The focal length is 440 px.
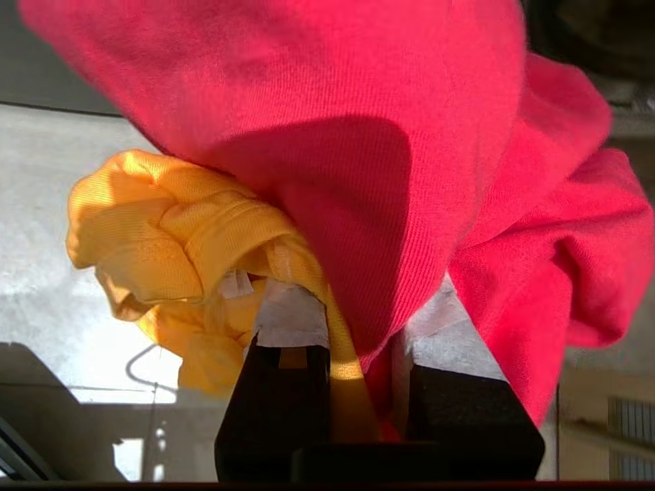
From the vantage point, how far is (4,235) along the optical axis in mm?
606

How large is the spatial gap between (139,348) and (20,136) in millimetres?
363

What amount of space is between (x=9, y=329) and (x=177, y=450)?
11.29 inches

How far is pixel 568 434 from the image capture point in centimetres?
81.7

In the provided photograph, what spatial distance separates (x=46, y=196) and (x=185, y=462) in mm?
438

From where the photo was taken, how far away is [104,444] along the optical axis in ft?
1.934

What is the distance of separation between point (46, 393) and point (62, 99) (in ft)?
1.397

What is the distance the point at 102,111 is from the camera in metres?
0.679

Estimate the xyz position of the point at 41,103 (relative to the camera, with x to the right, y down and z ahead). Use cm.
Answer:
(-43.3, -21.5, 64.6)

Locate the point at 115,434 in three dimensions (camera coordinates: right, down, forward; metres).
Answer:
(-0.294, 0.263, 0.596)

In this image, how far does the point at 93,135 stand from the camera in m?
0.671

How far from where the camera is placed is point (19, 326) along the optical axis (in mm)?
590

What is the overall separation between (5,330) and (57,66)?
0.363 meters

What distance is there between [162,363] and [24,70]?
0.441 metres

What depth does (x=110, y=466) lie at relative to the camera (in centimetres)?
58.5

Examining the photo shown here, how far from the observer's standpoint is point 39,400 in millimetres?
579

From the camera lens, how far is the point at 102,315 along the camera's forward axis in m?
0.628

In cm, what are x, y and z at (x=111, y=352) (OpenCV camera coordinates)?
(-31.1, 15.3, 61.9)
